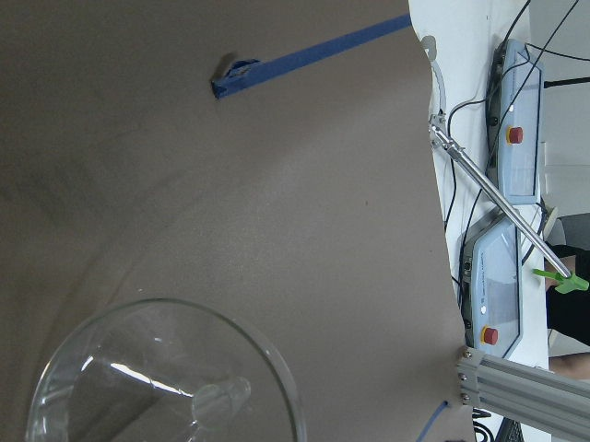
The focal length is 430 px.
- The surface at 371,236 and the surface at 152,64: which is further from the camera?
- the surface at 371,236
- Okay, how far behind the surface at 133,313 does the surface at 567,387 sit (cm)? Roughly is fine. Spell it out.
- twenty-one centimetres
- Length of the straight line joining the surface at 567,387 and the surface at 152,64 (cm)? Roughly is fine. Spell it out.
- forty-six centimetres
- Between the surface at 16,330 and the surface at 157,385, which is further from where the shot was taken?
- the surface at 157,385
